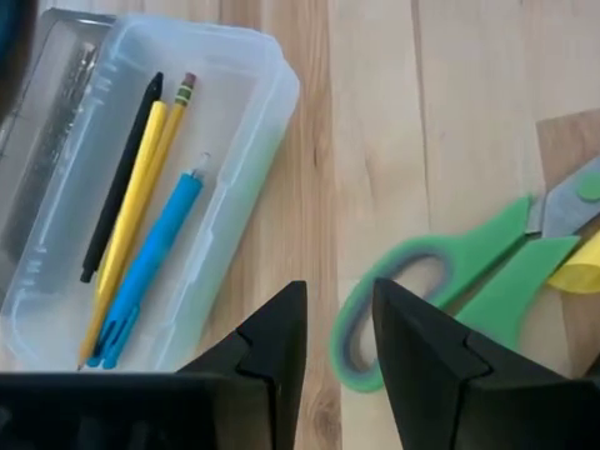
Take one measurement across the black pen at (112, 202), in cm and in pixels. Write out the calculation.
True span: about 14.3 cm
Opposite edges: (84, 281), (160, 73)
Span in pixels = sqrt((160 - 84)^2 + (281 - 73)^2) = 221 px
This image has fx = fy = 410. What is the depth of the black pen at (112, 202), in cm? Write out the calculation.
Depth = focal length * true span / span in pixels = 410 * 14.3 / 221 = 26.5 cm
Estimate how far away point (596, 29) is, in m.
0.151
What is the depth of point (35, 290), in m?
0.261
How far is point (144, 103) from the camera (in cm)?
25.9
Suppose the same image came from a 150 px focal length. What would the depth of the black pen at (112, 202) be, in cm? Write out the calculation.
Depth = focal length * true span / span in pixels = 150 * 14.3 / 221 = 9.7 cm
